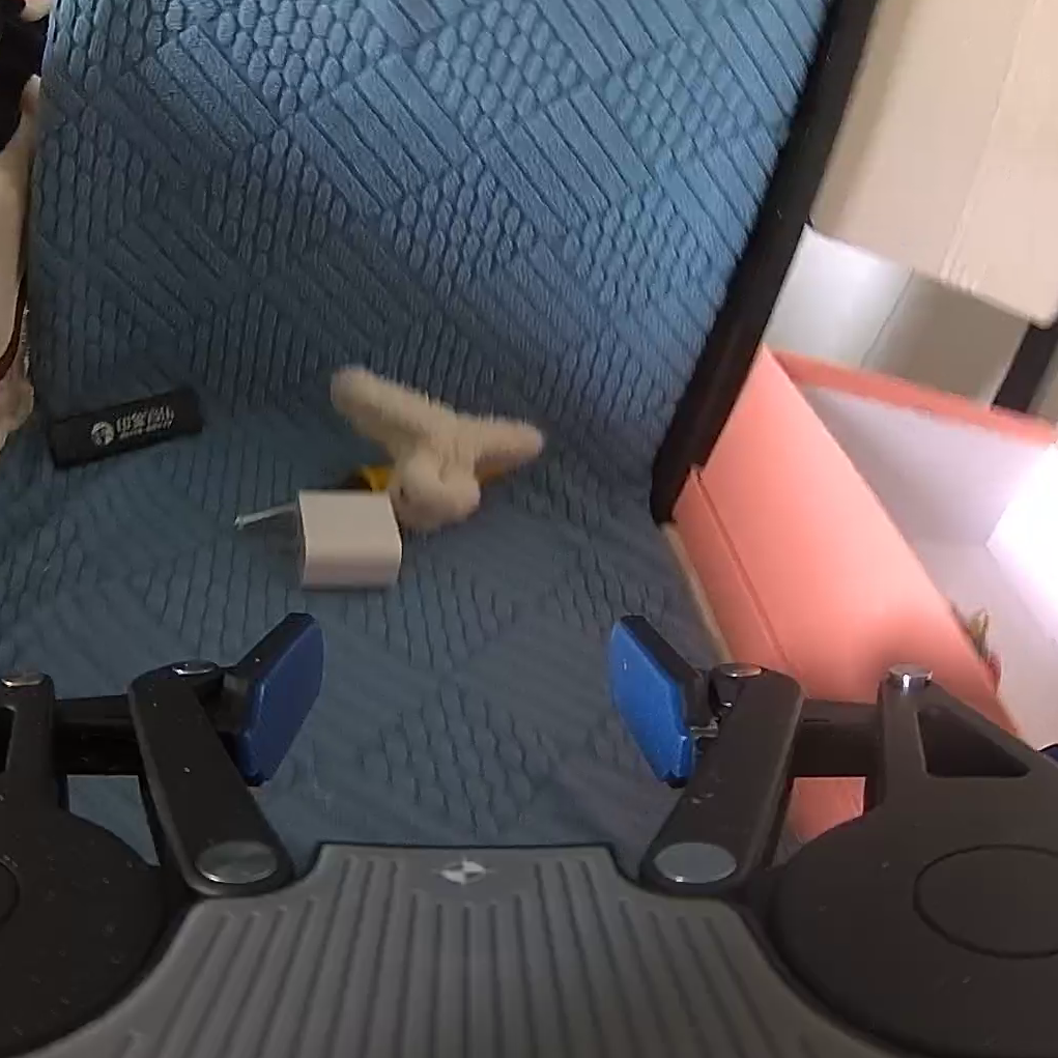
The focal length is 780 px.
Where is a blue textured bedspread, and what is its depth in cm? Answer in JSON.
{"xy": [431, 92], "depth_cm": 31.7}
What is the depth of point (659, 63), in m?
0.32
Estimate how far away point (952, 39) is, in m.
0.32
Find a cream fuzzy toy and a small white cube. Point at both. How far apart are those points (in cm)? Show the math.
Cream fuzzy toy: at (444, 452), depth: about 35.9 cm
Small white cube: at (351, 536), depth: about 32.6 cm
Difference in the image plane: about 5.2 cm
Depth difference = 35.9 - 32.6 = 3.3 cm
Distance = sqrt(difference in the image plane^2 + depth difference^2) = sqrt(5.2^2 + 3.3^2) = 6.2 cm
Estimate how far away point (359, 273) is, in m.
0.36
